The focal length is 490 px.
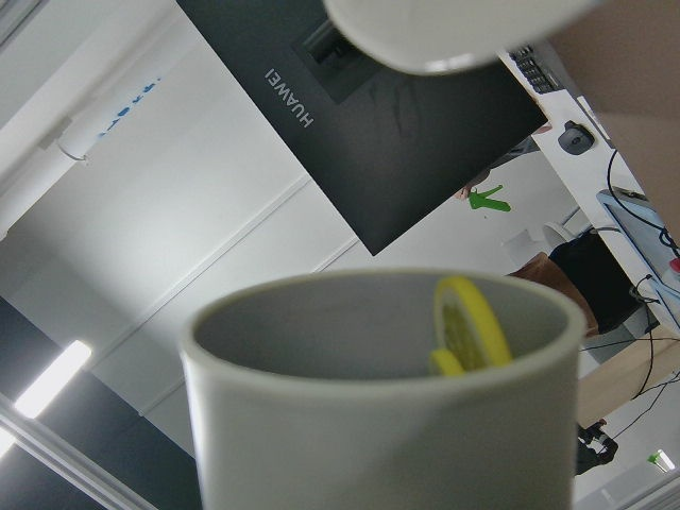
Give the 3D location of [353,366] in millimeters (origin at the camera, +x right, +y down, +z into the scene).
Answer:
(4, 34, 149)

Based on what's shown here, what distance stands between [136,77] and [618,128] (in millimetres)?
2002

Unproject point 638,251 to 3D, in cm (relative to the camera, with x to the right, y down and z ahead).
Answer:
(67.3, -0.5, 111.2)

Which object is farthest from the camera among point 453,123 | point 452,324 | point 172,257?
point 172,257

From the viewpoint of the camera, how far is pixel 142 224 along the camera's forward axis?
2621mm

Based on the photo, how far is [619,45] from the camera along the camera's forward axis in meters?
0.475

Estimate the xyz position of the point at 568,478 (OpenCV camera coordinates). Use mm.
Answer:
(47, 46, 101)

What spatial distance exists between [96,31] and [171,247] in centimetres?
117.8

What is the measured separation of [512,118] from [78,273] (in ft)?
8.607

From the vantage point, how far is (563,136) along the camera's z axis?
3.336 feet

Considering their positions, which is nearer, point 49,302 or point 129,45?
point 129,45

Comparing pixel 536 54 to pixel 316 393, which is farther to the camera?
pixel 536 54

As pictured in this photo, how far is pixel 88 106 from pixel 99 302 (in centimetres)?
112.3

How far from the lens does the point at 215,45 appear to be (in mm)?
767

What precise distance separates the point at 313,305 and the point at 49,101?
7.245 feet

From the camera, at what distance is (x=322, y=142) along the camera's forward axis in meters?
0.737

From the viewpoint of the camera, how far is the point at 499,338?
11.3 centimetres

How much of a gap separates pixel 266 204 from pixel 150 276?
766mm

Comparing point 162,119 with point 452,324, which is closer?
point 452,324

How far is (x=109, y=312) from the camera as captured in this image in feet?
9.058

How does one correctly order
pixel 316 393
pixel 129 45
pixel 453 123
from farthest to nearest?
1. pixel 129 45
2. pixel 453 123
3. pixel 316 393

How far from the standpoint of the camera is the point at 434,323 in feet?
0.476

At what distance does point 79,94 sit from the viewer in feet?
6.680
